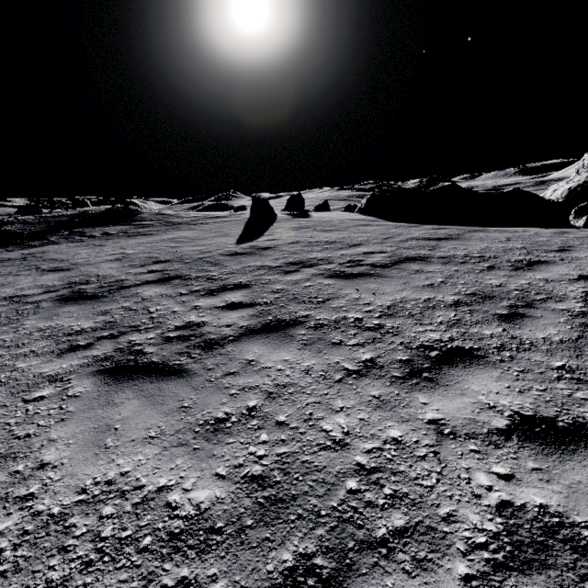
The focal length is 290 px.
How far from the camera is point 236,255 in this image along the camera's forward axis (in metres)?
8.69

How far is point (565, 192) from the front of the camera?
16.0 meters

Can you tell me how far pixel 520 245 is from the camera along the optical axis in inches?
276

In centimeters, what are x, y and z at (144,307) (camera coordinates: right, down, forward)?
(-273, 24, 538)

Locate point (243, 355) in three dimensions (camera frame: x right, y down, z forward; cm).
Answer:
(-61, 73, 350)

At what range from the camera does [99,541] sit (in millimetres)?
1712

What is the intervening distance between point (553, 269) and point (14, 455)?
7614 mm

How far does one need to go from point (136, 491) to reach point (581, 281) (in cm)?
631

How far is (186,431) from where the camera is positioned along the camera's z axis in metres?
2.45

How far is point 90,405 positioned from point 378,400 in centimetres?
277

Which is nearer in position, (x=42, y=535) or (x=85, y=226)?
(x=42, y=535)

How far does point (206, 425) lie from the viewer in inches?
97.8

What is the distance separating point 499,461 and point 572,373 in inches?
56.2

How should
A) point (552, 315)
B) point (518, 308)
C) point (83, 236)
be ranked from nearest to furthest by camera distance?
1. point (552, 315)
2. point (518, 308)
3. point (83, 236)

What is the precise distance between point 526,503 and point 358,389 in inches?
51.9

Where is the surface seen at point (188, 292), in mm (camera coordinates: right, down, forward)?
(-2125, -28, 5938)

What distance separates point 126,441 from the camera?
241cm

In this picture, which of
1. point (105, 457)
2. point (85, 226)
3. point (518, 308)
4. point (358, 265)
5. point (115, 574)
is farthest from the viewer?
point (85, 226)

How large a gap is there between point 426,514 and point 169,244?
11792 millimetres

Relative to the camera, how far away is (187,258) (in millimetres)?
8953

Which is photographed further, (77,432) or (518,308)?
(518,308)

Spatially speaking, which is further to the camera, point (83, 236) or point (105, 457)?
point (83, 236)

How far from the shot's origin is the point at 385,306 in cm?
442
